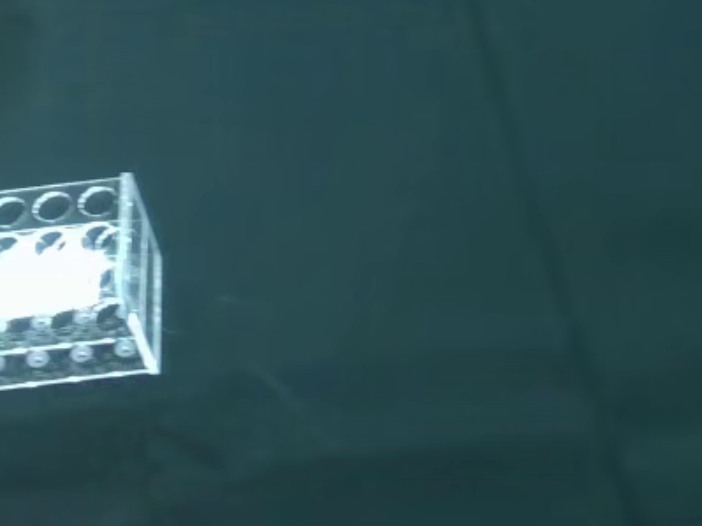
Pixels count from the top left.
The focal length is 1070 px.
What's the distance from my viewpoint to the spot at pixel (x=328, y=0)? Approx. 760 millimeters
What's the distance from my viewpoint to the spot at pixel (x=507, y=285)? Approx. 603 millimeters
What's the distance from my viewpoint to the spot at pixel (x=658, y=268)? Approx. 604 millimeters
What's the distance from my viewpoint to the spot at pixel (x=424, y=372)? Approx. 571 millimeters
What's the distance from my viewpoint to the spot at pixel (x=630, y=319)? Approx. 585 millimeters
